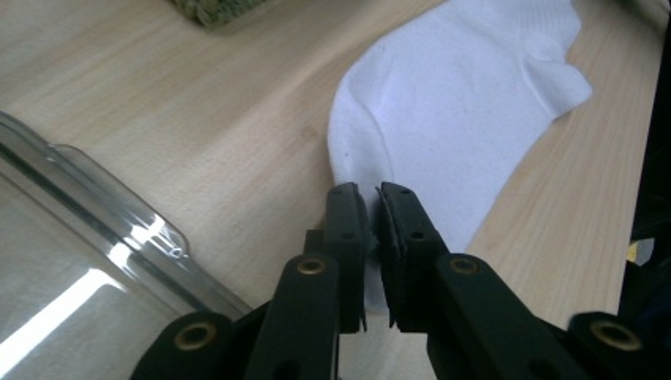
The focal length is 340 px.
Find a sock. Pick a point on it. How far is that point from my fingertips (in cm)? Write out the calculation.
Where the fingertips would meet: at (365, 213), depth ≈ 11.4 cm
Sock: at (466, 103), depth ≈ 15.3 cm
Ahead = object depth - fingertip depth = 15.3 - 11.4 = 3.9 cm
Right of the fingertips ≈ 4.9 cm
Down from the fingertips ≈ -4.6 cm
Distance = √(ahead² + right² + down²) = √(3.9² + 4.9² + (-4.6)²) = 7.8 cm
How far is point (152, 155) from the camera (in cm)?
9.8
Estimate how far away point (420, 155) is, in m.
0.127
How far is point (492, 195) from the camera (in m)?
0.143
